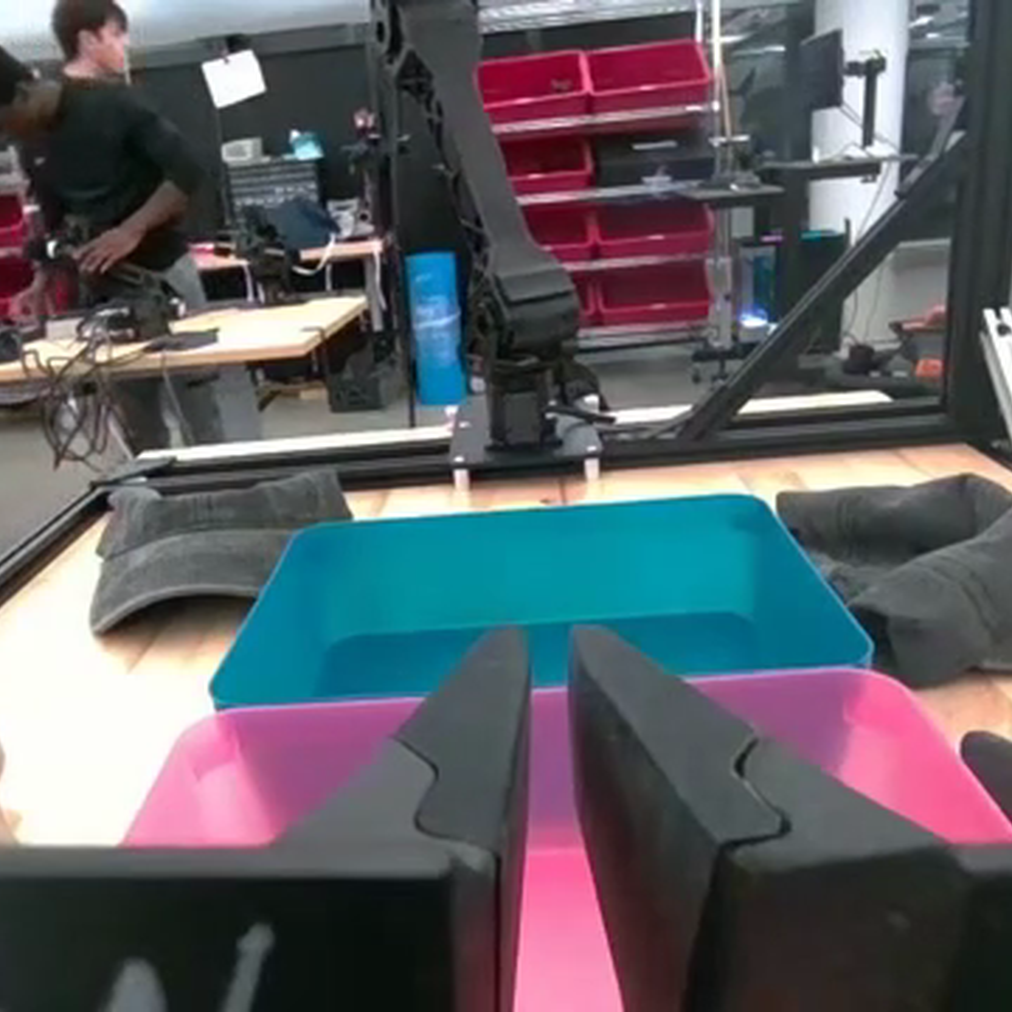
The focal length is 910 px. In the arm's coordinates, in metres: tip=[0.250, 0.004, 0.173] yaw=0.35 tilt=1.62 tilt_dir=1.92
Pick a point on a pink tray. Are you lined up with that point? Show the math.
Pink tray: at (884, 774)
Where the gripper would land if it went straight down: below the picture
Offset right in the picture ≈ 0.129 m
Offset up in the picture ≈ 0.188 m
Picture right, in the arm's axes = (cos(yaw), sin(yaw)) = (cos(0.35), sin(0.35)) = (0.939, 0.343)
Picture up, in the arm's axes = (-sin(yaw), cos(yaw)) = (-0.343, 0.939)
Move = offset right × picture right + offset up × picture up = 0.129 × (0.939, 0.343) + 0.188 × (-0.343, 0.939) = (0.057, 0.221) m
New position = tip + move = (0.250, 0.004) + (0.057, 0.221) = (0.307, 0.225) m
Length of the move = √(0.057² + 0.221²) = 0.228 m
Lined up (within 0.02 m)? 0.228 ≥ 0.02, so no
